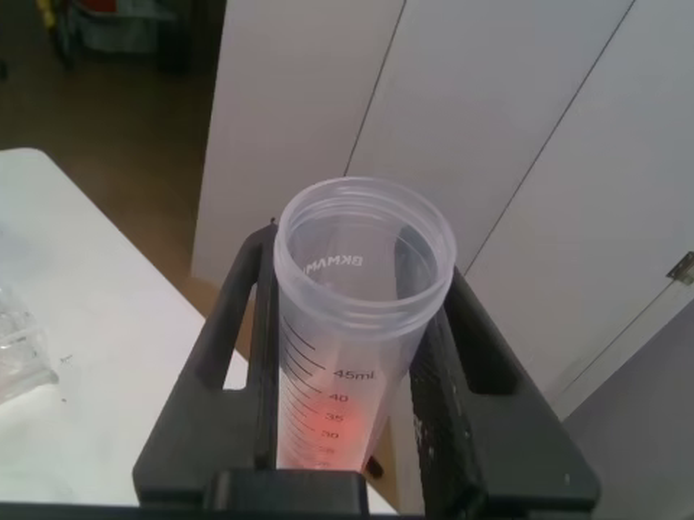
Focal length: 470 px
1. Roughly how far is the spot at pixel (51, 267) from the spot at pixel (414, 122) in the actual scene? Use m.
0.821 m
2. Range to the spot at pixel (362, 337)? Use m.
0.091 m
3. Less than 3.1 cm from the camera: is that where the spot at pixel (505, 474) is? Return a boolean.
False
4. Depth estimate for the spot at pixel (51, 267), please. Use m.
0.525 m
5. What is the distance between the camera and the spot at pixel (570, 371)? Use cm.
77.6 cm
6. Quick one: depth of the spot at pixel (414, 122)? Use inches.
42.8 in
